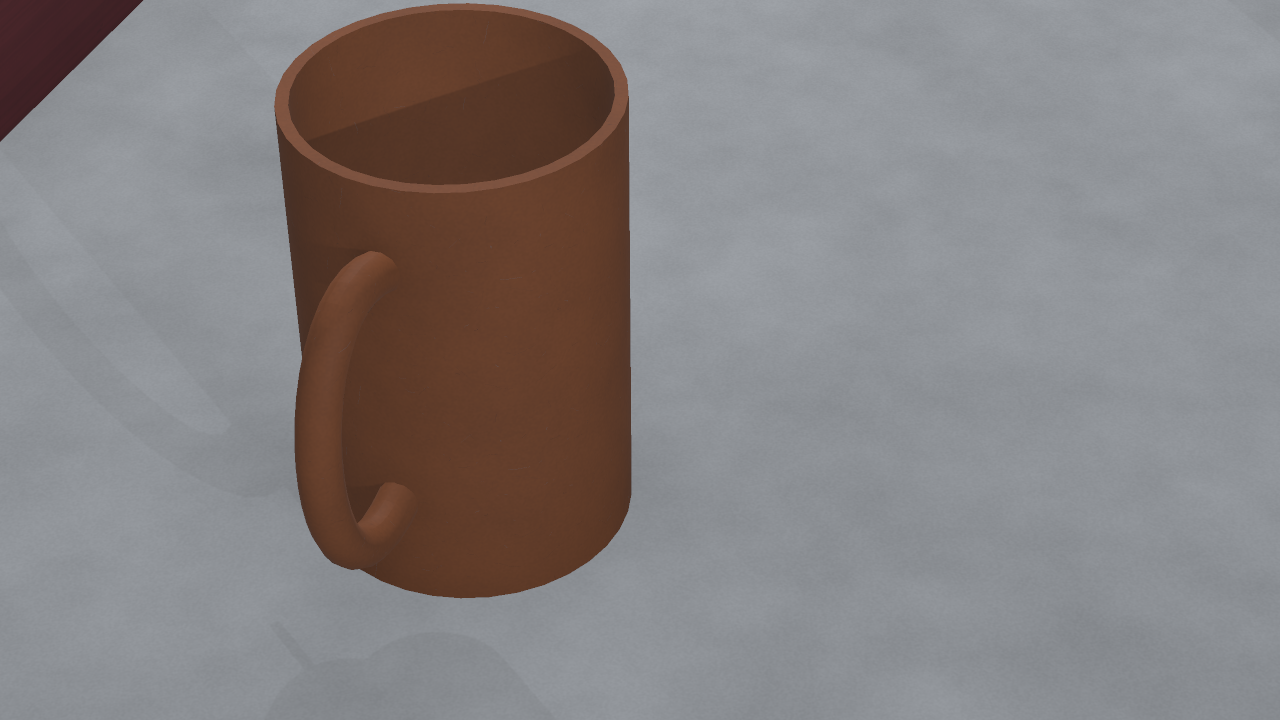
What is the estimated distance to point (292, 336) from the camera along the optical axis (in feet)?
2.17

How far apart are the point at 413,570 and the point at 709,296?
136 millimetres

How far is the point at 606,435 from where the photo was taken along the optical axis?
57.7 cm

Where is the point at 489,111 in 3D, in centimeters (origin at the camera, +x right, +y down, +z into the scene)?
(-3.5, -5.8, 58.7)

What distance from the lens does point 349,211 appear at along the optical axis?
522 mm

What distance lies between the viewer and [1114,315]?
0.67 metres

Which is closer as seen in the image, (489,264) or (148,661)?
(489,264)

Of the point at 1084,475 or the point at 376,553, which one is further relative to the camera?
the point at 1084,475

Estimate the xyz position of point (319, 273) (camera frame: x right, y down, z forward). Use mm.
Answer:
(-69, -19, 542)

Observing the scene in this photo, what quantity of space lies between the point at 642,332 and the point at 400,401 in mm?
127

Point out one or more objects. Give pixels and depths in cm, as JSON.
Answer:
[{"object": "mug", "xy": [460, 295], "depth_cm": 52.9}]

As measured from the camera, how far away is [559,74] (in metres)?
0.57

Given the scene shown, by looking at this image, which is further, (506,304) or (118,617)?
(118,617)

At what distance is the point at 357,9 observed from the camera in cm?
79.6

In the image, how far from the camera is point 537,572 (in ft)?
1.92

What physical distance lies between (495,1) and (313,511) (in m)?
0.31

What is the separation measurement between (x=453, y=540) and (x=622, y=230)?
82mm

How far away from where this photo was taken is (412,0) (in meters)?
0.80
